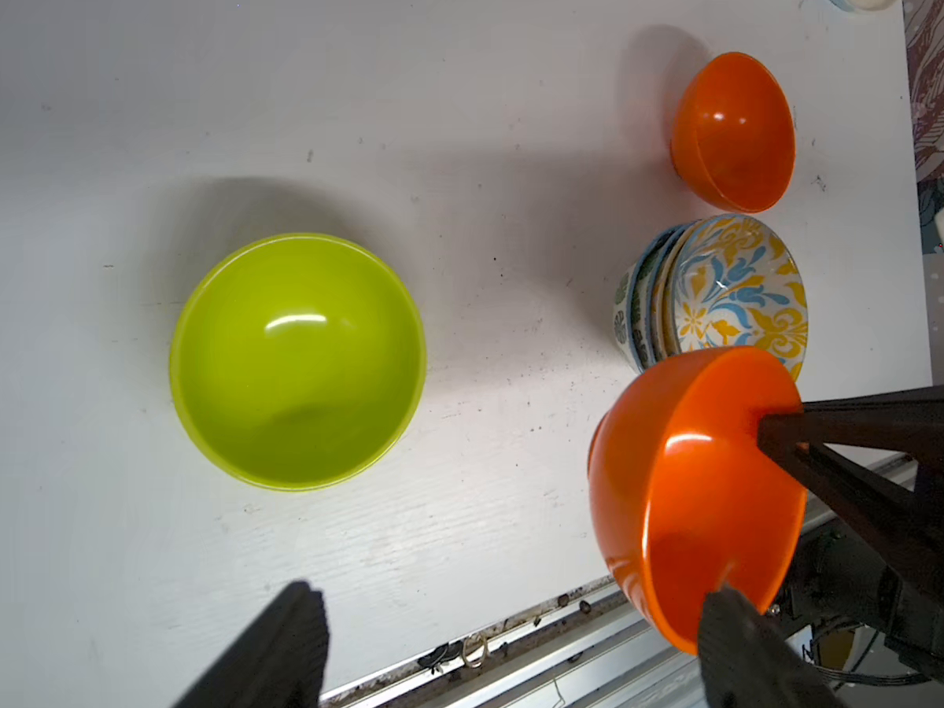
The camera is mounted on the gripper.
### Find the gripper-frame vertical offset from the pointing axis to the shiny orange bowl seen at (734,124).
Up 2.1 centimetres.

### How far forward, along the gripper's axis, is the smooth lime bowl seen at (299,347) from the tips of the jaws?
18.4 centimetres.

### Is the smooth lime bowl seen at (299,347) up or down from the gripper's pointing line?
Down.

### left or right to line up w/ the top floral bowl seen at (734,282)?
Right.

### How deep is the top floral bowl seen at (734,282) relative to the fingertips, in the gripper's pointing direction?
26.3 centimetres.

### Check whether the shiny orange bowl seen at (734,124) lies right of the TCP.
Yes.

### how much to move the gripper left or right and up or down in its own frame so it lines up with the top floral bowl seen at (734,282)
Right 14.5 centimetres / down 5.7 centimetres.

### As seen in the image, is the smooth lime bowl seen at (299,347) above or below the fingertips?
Above.

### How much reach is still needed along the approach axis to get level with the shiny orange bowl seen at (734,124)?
38.1 centimetres.

